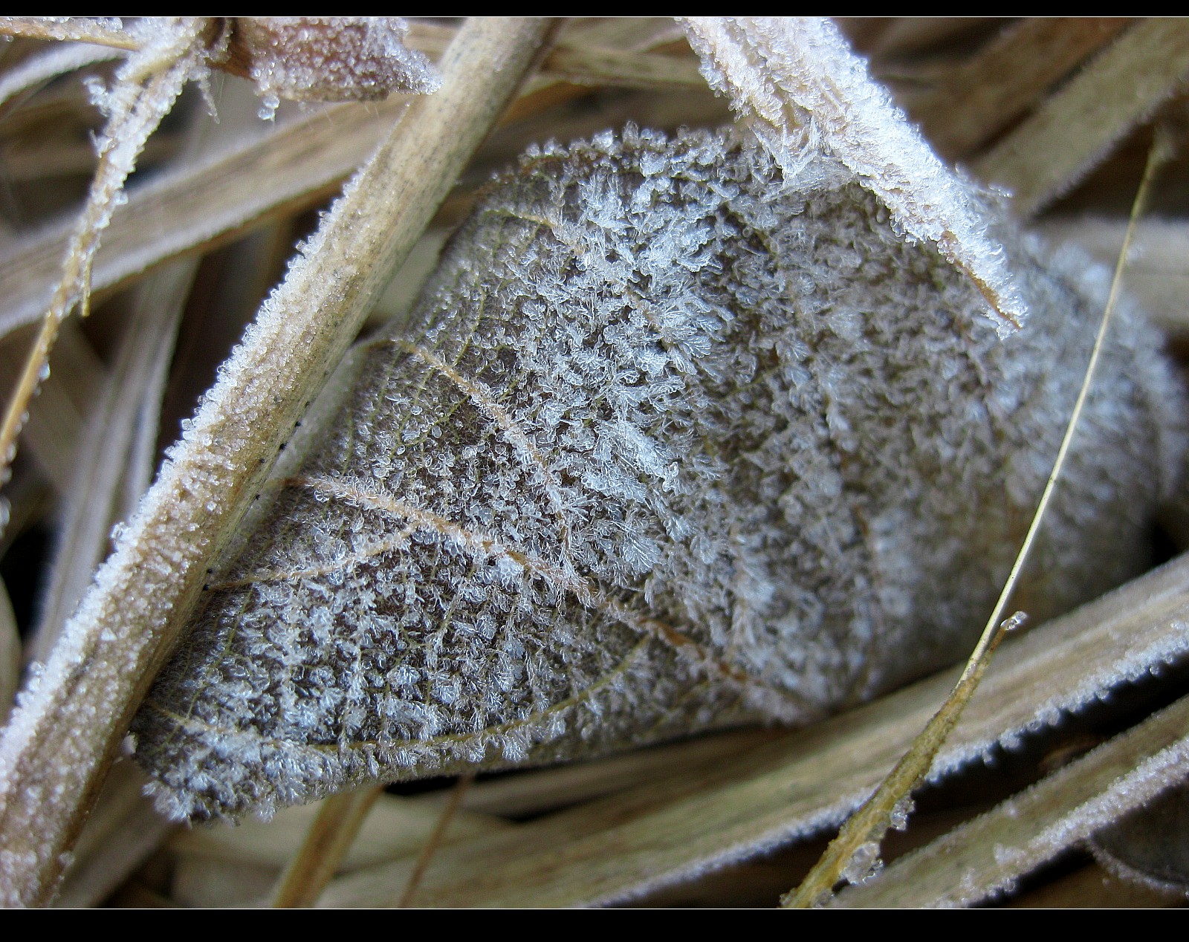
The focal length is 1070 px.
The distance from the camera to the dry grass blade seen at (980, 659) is 5 cm.
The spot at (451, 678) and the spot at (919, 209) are 3 cm apart.
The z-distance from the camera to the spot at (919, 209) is 4 cm.
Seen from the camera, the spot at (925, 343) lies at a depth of 5 cm.
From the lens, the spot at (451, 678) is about 5 cm away.
